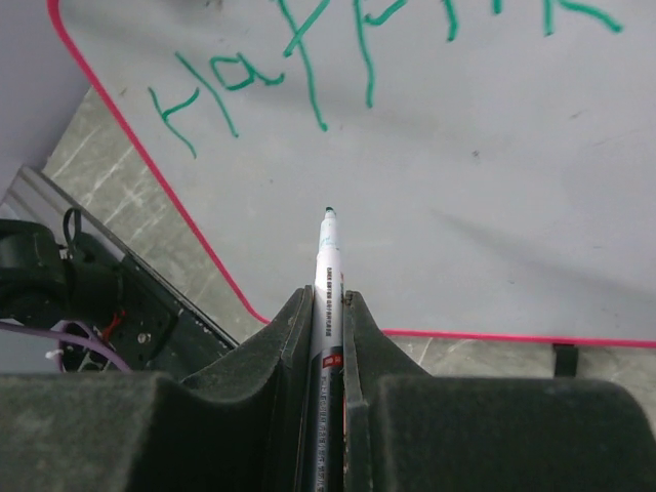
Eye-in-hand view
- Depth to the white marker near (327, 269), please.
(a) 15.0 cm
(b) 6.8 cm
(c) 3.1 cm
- (a) 15.0 cm
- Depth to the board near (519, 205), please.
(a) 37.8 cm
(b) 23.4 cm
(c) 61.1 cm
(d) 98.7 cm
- (b) 23.4 cm
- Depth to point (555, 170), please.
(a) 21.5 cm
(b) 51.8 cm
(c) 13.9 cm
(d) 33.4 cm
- (a) 21.5 cm
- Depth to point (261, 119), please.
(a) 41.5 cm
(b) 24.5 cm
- (b) 24.5 cm
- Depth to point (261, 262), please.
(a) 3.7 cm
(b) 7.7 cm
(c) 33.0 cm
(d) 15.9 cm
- (c) 33.0 cm
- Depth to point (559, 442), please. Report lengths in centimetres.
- 3.0 cm
